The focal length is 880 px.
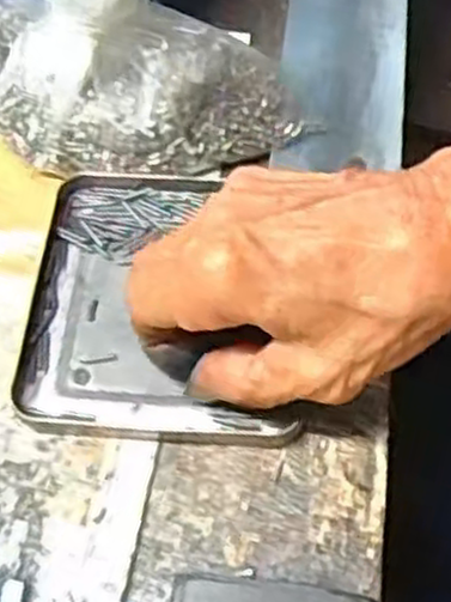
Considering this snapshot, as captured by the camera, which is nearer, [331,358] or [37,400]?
[331,358]

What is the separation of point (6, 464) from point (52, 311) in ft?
0.180

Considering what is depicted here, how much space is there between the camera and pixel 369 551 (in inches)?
10.77

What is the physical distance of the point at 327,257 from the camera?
234 mm

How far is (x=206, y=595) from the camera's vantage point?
0.856 feet

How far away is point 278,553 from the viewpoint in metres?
0.275

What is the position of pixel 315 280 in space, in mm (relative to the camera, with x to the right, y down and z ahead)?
(24, -5, 234)

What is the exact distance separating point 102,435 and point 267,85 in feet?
0.481

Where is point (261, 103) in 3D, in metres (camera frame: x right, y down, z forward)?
(0.014, -0.077, 0.338)

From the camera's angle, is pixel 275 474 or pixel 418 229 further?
pixel 275 474

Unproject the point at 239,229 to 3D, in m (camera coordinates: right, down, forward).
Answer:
(0.004, -0.020, 0.240)

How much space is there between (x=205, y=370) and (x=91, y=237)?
8.1 centimetres

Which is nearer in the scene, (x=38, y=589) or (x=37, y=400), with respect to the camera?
(x=38, y=589)

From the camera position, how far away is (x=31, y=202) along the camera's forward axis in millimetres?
342

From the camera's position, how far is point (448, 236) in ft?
0.761

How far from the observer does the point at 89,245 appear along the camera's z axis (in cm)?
32.9

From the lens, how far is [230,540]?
0.912 ft

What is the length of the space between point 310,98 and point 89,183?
9.5 centimetres

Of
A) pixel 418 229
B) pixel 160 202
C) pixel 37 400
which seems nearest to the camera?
pixel 418 229

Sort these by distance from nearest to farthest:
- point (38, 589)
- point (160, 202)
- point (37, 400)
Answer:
1. point (38, 589)
2. point (37, 400)
3. point (160, 202)

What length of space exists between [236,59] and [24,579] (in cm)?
19.5

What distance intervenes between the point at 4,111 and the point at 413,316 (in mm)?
190

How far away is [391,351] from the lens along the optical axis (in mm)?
241
